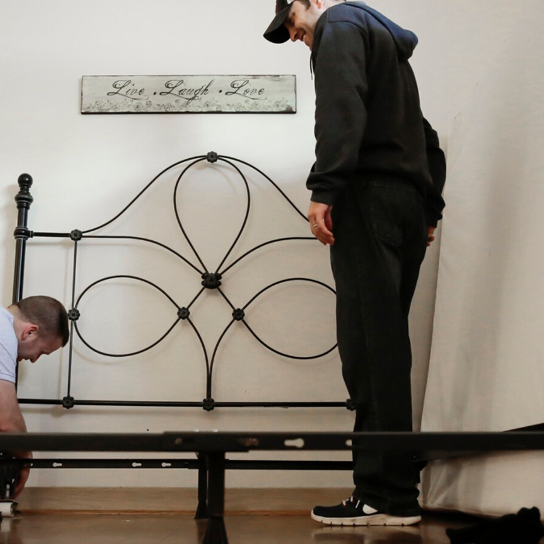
Q: Give me the depth of the black metal bed frame at pixel x=204, y=450.
A: 1.53m.
Q: Figure out the length of the black sneaker at pixel x=358, y=515.
A: 0.28m.
Q: Estimate the distance between the camera and the standing man in black hoodie at pixel x=366, y=215.
A: 2.28m.
